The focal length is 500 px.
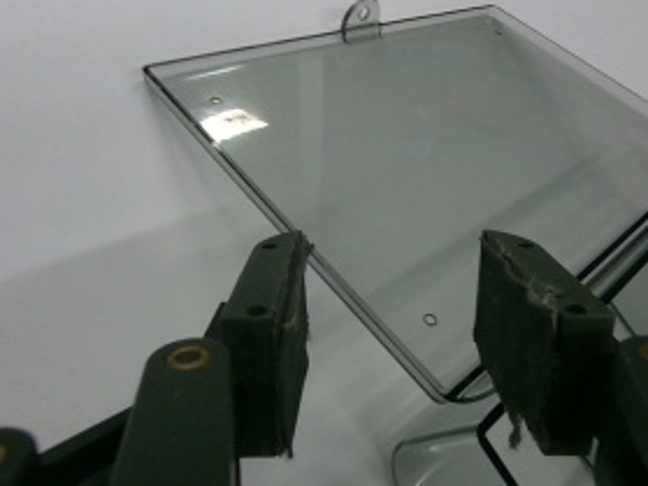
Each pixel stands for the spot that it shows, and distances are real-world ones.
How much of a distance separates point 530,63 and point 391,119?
4.48 inches

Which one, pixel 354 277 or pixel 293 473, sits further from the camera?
pixel 354 277

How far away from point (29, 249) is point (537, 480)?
0.153 metres

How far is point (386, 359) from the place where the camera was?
146mm

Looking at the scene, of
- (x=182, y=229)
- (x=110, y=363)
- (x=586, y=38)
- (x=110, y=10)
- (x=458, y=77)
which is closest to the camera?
(x=110, y=363)

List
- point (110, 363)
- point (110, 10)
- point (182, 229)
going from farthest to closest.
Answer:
point (110, 10) > point (182, 229) > point (110, 363)

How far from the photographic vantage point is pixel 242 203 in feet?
0.494

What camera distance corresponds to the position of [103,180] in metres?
0.136

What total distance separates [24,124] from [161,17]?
0.200ft

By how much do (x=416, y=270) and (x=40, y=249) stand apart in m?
0.103

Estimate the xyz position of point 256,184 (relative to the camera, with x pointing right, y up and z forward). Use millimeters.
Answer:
(-20, 18, 153)

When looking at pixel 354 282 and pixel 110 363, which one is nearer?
pixel 110 363

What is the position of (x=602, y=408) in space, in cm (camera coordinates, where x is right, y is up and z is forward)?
(3.9, -2.3, 6.8)

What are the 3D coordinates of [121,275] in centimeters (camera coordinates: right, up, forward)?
(-5.0, -0.8, 12.8)

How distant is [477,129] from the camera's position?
20.9 centimetres

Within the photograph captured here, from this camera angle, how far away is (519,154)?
0.209 m

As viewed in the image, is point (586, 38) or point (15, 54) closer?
point (15, 54)

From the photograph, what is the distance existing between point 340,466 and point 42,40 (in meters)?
0.144

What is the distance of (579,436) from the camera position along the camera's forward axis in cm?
7.0

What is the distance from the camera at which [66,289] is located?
121mm

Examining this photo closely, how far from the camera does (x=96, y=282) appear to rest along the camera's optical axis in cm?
12.5

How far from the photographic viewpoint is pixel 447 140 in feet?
0.647

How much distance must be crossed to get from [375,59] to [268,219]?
9.6 centimetres
